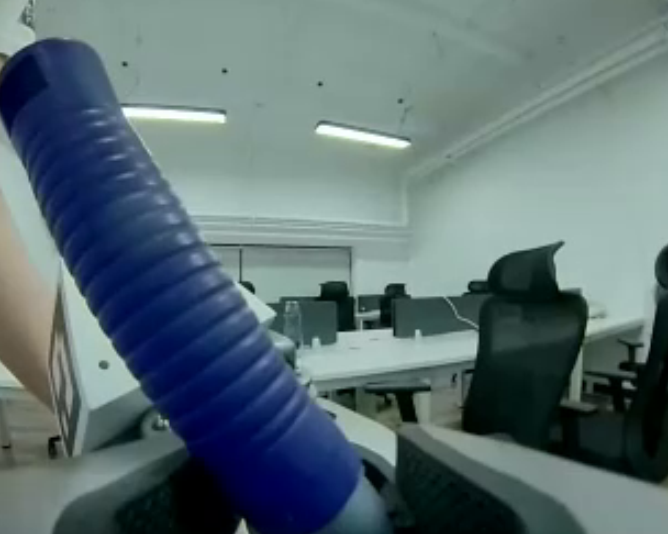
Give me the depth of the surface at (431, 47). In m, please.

3.043

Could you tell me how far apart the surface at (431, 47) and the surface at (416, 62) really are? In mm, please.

277

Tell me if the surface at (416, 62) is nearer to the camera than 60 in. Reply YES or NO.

NO

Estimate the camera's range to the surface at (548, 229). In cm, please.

319.7

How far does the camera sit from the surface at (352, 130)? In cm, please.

364.6

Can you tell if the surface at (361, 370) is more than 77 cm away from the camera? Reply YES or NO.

YES

